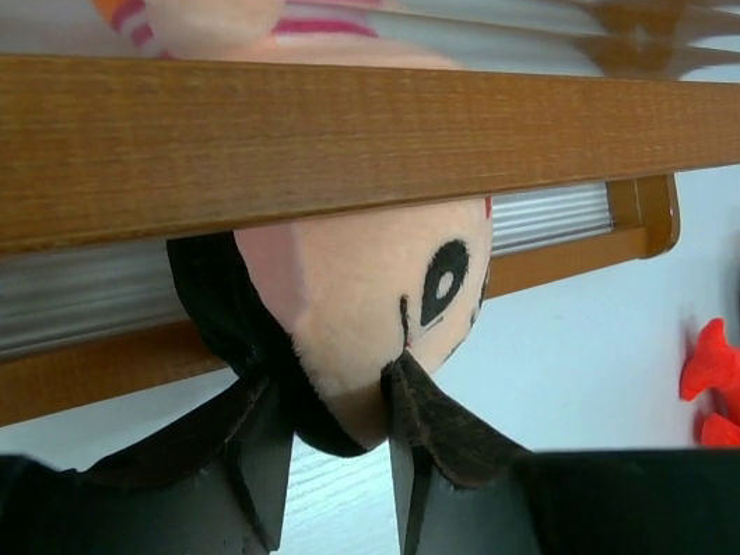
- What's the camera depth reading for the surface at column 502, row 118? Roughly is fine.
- About 90 millimetres.
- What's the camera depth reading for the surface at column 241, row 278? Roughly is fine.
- About 104 millimetres.
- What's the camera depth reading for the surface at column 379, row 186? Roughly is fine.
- About 76 millimetres.
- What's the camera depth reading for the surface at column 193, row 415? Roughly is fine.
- About 95 millimetres.
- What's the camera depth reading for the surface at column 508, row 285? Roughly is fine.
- About 286 millimetres.
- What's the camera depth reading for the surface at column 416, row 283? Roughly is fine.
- About 118 millimetres.
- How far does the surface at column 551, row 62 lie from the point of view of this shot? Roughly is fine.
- About 336 millimetres.
